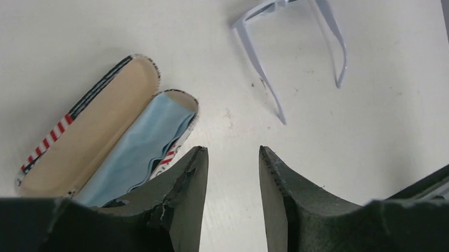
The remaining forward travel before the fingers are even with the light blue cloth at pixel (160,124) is 9.6 centimetres.
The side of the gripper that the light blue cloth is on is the left.
